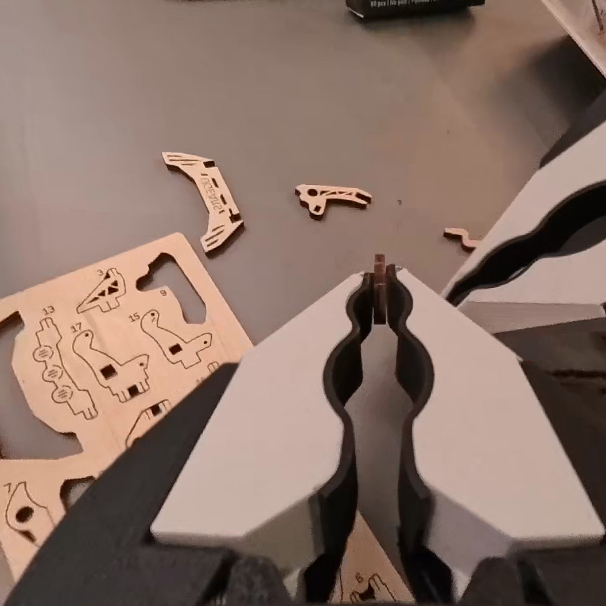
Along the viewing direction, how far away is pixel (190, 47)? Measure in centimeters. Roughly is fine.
about 27 cm
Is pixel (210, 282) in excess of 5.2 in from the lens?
yes
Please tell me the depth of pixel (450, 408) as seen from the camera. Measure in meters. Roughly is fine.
about 0.08 m
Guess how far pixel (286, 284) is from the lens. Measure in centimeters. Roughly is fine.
about 20 cm
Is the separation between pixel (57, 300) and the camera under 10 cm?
no
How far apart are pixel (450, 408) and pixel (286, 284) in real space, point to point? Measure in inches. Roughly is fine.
about 5 in
